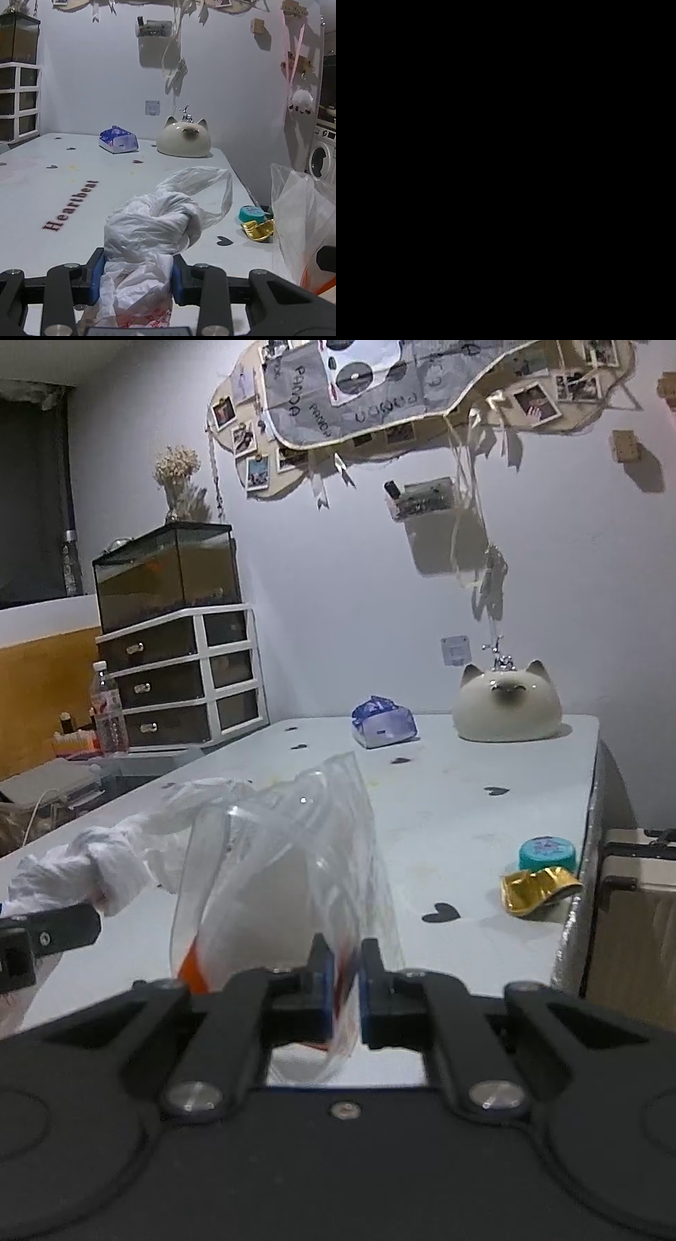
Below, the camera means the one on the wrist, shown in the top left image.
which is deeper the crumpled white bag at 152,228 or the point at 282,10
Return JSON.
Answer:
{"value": "point at 282,10"}
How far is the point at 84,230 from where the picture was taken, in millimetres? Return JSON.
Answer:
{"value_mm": 372}
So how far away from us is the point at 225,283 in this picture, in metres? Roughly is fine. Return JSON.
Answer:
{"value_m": 0.09}
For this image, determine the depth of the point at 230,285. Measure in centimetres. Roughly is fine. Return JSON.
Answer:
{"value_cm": 9}
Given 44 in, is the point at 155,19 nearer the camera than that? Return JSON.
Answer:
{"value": true}
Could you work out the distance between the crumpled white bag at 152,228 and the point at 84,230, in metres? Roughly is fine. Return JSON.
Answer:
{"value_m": 0.27}
